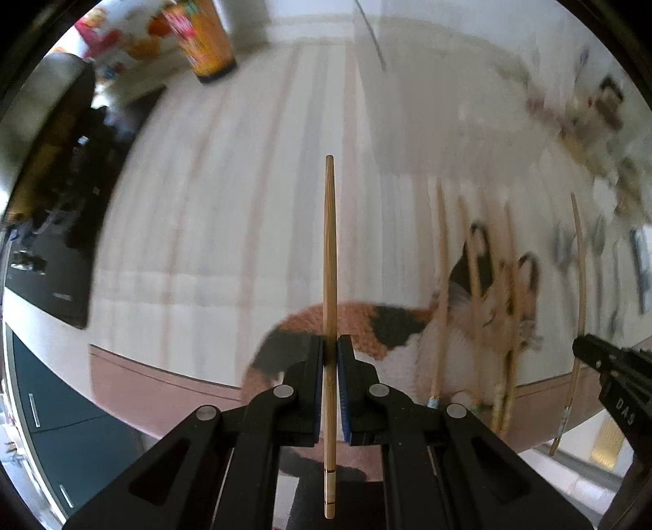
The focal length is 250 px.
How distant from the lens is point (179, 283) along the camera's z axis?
0.190 meters

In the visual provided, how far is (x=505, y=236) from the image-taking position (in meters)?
0.187

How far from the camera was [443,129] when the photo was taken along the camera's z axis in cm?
21.1

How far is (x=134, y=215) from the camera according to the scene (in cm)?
20.7

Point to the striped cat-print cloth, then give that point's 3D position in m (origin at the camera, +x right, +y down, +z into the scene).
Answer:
(195, 228), at (-0.121, -0.045, 0.200)

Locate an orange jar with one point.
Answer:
[208,36]

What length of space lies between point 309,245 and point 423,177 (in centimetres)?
11.9

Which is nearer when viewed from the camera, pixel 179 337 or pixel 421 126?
pixel 179 337

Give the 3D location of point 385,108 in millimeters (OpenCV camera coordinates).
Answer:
(59, -180, 217)

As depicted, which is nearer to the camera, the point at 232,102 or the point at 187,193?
the point at 187,193

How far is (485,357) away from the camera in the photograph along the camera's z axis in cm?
16.8

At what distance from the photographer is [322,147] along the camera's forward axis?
210 mm

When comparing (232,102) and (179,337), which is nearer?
(179,337)

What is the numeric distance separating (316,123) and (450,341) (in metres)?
0.234

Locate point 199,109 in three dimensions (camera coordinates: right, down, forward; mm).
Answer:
(-167, -216, 235)

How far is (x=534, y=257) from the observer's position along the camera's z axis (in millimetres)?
182

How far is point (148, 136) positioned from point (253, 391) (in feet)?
1.122

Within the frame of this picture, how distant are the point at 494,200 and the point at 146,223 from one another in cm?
34.8

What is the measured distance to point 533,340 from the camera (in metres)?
0.167
